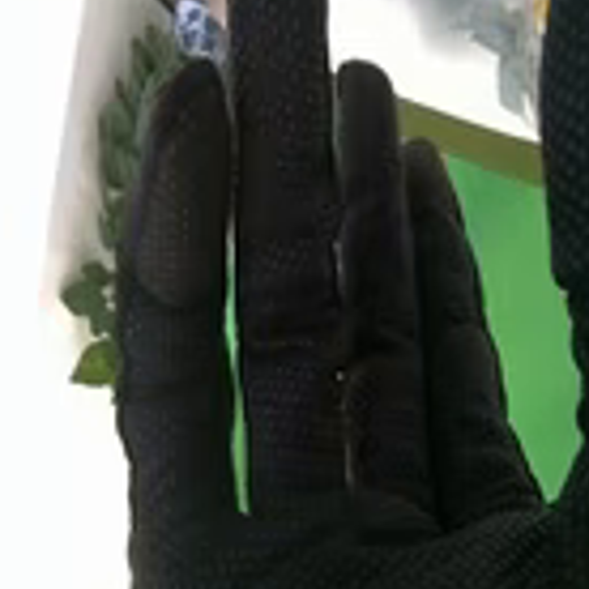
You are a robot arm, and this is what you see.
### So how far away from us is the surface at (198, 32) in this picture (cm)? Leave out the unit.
282

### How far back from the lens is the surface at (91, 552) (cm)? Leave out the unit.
323

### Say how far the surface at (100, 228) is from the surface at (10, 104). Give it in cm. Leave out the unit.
57

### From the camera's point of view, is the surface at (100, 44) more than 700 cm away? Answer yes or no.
No

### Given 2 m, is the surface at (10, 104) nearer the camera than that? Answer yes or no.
No

